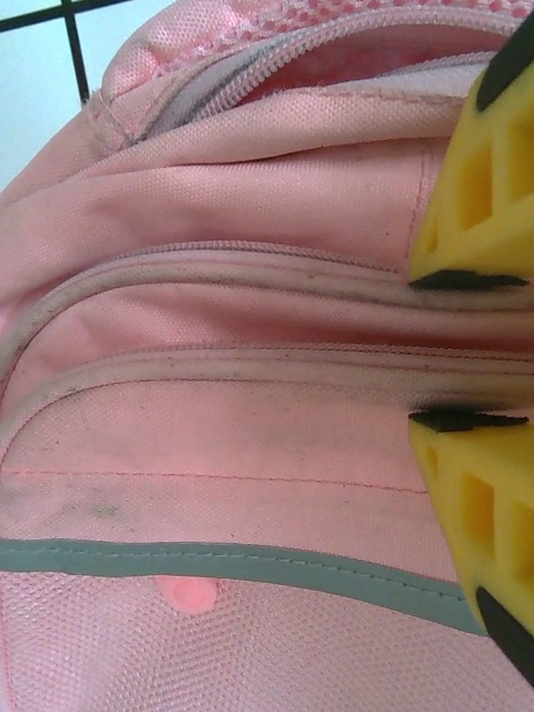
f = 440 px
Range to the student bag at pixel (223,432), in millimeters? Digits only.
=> 105
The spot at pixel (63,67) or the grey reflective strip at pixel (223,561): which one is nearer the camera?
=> grey reflective strip at pixel (223,561)
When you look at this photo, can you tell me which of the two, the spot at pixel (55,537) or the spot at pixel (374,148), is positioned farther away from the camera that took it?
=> spot at pixel (55,537)
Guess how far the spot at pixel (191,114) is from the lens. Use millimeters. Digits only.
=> 101
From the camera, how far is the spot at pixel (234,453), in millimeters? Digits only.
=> 107
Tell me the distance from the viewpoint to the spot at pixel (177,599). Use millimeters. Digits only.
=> 114
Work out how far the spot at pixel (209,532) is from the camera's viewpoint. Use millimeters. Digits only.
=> 111
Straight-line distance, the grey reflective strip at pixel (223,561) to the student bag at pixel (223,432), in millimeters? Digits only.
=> 34
